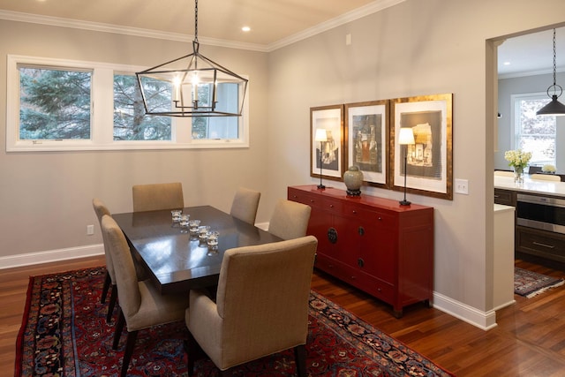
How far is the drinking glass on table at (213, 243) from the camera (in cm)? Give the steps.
Opposite edges: (212, 231), (211, 253)
Actual size ≈ 14.9 cm
Size in the image = √((212 - 211)² + (253 - 231)²) = 22 px
Focal length ≈ 400 px
Distance from the camera = focal length · actual size / size in the image = 400 · 14.9 / 22 = 270.9 cm
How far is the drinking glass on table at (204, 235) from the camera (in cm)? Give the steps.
Opposite edges: (203, 225), (203, 244)
Actual size ≈ 13.5 cm
Size in the image = 244 - 225 = 19 px
Distance from the camera = focal length · actual size / size in the image = 400 · 13.5 / 19 = 284.2 cm
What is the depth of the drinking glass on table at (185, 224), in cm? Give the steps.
Opposite edges: (184, 214), (183, 232)
Actual size ≈ 14.7 cm
Size in the image = √((184 - 183)² + (232 - 214)²) = 18 px
Distance from the camera = focal length · actual size / size in the image = 400 · 14.7 / 18 = 326.7 cm
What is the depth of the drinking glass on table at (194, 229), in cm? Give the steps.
Opposite edges: (194, 219), (193, 238)
Actual size ≈ 14.7 cm
Size in the image = √((194 - 193)² + (238 - 219)²) = 19 px
Distance from the camera = focal length · actual size / size in the image = 400 · 14.7 / 19 = 309.5 cm
